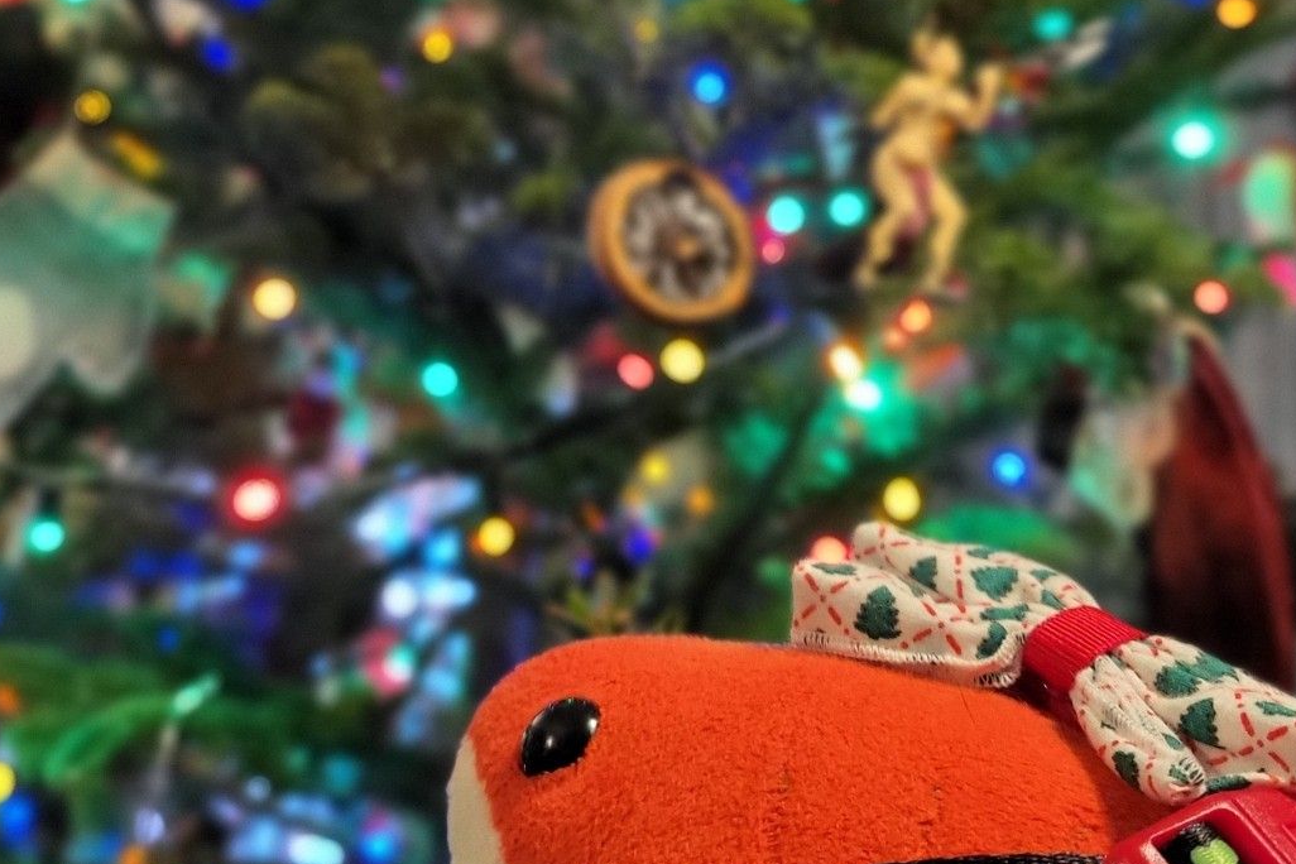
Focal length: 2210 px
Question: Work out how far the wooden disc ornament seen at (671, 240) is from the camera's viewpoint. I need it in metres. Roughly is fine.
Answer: 0.79 metres

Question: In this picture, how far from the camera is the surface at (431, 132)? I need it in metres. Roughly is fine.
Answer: 0.87 metres

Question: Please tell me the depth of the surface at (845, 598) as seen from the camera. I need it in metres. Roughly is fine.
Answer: 0.40 metres

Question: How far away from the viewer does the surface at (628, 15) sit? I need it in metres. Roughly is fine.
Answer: 0.87 metres

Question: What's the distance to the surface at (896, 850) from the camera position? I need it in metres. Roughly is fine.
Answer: 0.35 metres

